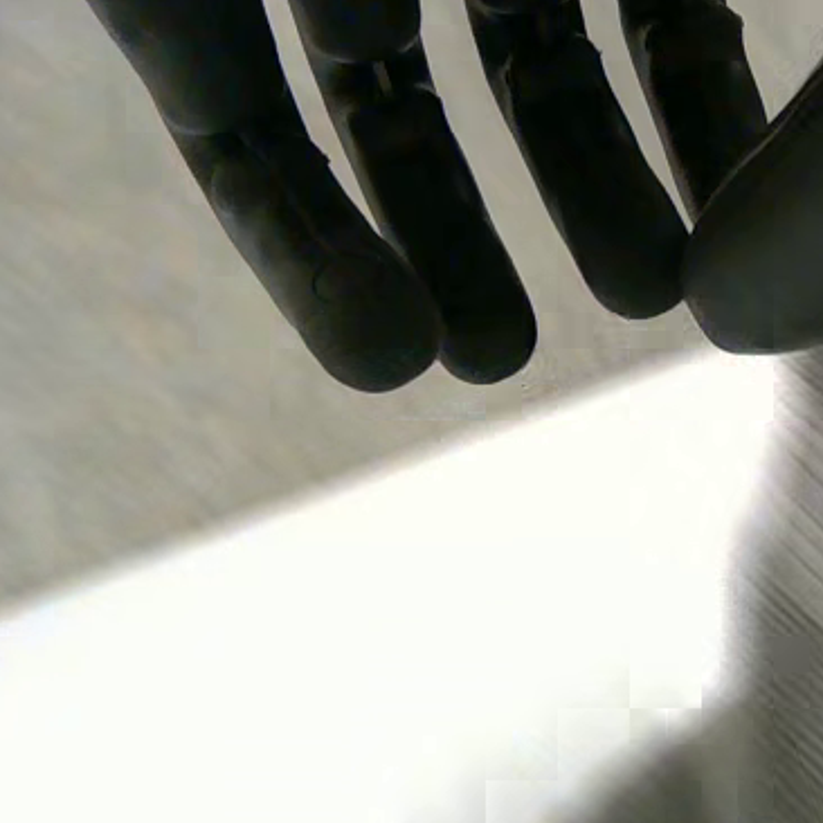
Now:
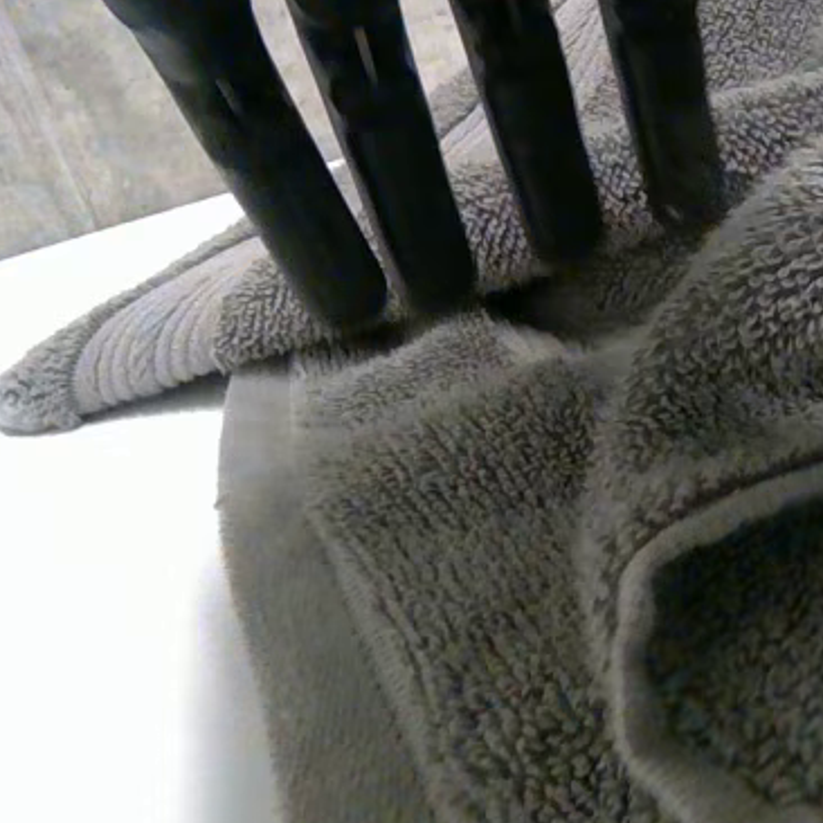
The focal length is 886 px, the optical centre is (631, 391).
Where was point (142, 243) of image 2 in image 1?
[681, 402]
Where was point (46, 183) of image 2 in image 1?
[596, 340]
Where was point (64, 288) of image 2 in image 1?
[640, 452]
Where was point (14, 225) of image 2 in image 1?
[572, 375]
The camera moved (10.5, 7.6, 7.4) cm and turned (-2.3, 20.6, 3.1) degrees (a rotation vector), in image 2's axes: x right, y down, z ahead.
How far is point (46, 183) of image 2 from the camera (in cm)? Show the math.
Same point in image 1: (596, 340)
Lens distortion: too large to triangulate
Depth ≈ 56.3 cm
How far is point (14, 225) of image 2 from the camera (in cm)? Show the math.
Same point in image 1: (572, 375)
Lens distortion: too large to triangulate
Depth ≈ 55.9 cm
